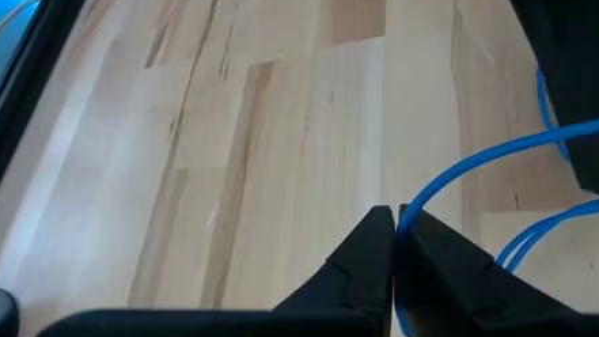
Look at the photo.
1. is pixel (8, 136) behind pixel (144, 302) depth-wise
Format: JSON
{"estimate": true}
2. What depth would a depth sensor at the camera report for pixel (568, 12) in centimetres? Format: JSON
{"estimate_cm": 12.3}
3. Give me the depth of pixel (348, 147). [centimetres] Format: JSON
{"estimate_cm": 22.2}
4. How far do you reckon pixel (348, 147) is from pixel (550, 72) in centimetres? Format: JSON
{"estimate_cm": 10.7}
5. Give the depth of pixel (550, 72) relative to the camera. [centimetres] Format: JSON
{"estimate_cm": 13.4}
